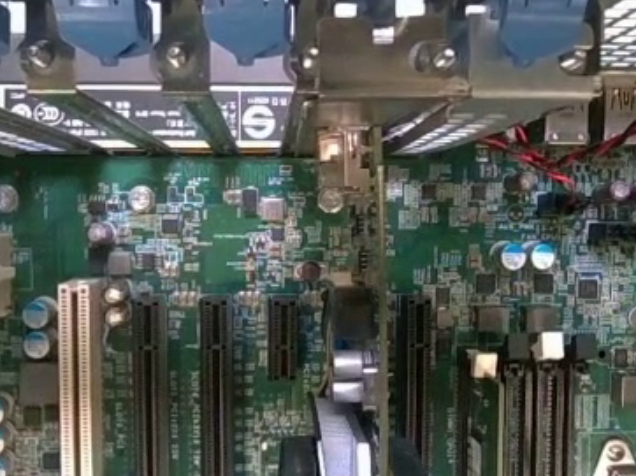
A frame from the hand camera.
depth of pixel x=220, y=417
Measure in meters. approx. 0.213 m
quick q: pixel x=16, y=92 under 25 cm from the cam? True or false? true
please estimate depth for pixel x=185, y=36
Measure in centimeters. approx. 10.3 cm
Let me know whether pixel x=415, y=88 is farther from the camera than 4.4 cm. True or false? true
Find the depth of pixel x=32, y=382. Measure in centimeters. approx. 20.7 cm
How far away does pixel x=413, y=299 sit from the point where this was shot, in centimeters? approx. 21.5 cm
